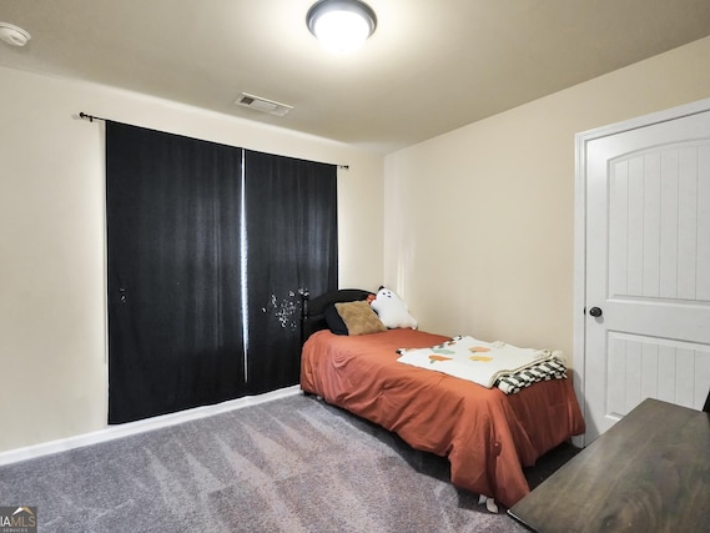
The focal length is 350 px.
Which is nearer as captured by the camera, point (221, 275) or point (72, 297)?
point (72, 297)

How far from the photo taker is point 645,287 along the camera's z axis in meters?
2.16

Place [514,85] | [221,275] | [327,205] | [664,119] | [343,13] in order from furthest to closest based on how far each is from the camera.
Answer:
[327,205] → [221,275] → [514,85] → [664,119] → [343,13]

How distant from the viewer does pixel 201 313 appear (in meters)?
2.90

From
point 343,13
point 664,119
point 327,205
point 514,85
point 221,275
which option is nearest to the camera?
point 343,13

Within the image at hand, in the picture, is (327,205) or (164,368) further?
(327,205)

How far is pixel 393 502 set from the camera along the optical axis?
187cm

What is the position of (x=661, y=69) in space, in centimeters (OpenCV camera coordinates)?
(183, -118, 209)

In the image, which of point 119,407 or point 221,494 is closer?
point 221,494

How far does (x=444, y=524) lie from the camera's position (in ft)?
5.60

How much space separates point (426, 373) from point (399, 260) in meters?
1.87

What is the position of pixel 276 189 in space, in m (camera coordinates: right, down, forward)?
(-0.73, -0.72, 3.29)

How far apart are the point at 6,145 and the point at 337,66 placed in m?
2.17

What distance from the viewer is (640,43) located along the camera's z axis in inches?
78.2

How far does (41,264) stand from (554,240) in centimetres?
358

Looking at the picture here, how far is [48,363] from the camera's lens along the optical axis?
240 centimetres

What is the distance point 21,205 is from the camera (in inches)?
90.7

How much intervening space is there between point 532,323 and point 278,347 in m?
2.19

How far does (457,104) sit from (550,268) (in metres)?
1.46

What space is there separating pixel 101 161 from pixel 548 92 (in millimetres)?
3278

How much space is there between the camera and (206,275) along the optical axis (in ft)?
9.59

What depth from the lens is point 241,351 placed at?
10.2 ft

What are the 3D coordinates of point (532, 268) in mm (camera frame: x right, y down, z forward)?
(1375, 20, 2729)
